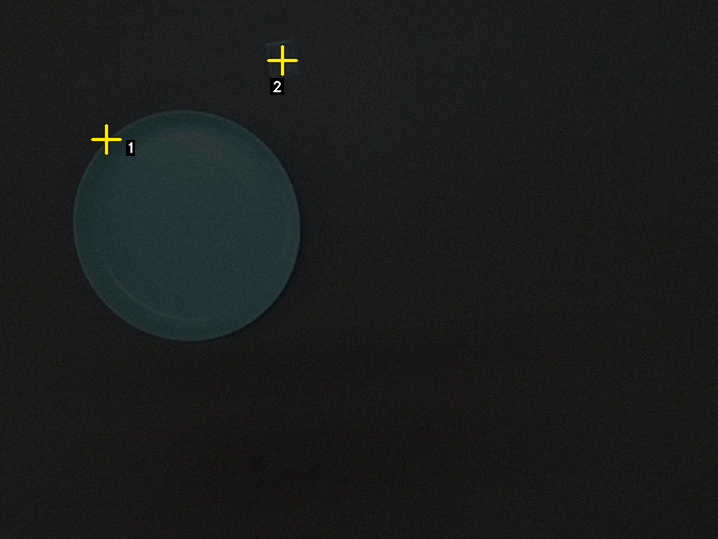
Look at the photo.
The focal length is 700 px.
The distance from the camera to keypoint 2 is 56 cm.
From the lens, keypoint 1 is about 56 cm away.
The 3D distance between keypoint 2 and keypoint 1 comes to 16 cm.
